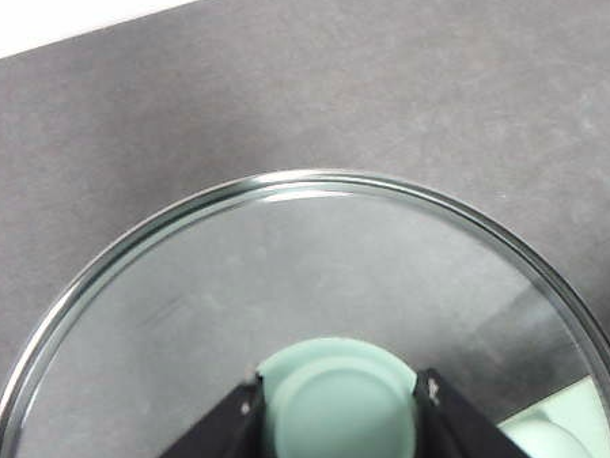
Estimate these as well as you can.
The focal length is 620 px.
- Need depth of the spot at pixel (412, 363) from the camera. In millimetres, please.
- approx. 375 mm
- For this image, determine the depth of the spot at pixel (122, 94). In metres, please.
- approx. 0.448 m
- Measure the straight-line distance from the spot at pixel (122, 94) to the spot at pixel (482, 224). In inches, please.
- approx. 13.4 in
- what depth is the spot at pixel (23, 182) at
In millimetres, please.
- approx. 417 mm
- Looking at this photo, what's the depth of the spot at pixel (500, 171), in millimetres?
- approx. 435 mm
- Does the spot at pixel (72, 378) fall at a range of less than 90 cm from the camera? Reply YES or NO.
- YES
